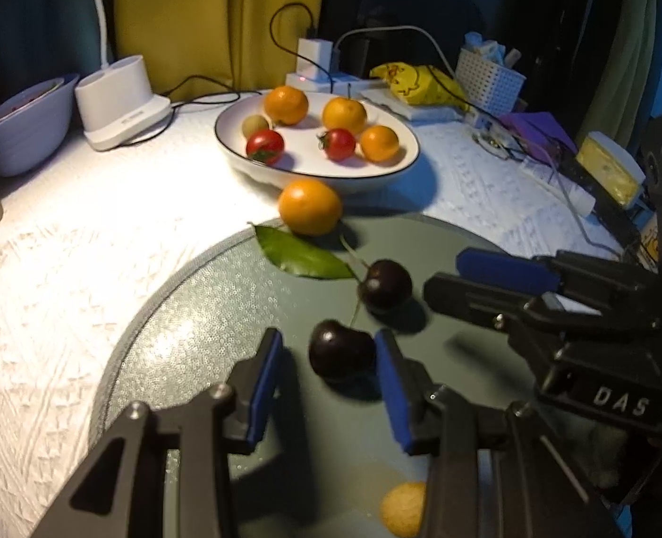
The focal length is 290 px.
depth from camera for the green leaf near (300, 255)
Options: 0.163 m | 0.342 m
0.163 m

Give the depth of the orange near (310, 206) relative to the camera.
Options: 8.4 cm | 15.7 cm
15.7 cm

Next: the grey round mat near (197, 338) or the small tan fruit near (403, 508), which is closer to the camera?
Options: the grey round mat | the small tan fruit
the small tan fruit

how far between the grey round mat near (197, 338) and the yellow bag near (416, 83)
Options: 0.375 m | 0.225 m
0.375 m

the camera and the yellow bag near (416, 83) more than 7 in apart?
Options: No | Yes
Yes

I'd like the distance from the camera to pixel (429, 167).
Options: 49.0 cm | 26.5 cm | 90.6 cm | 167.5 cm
26.5 cm

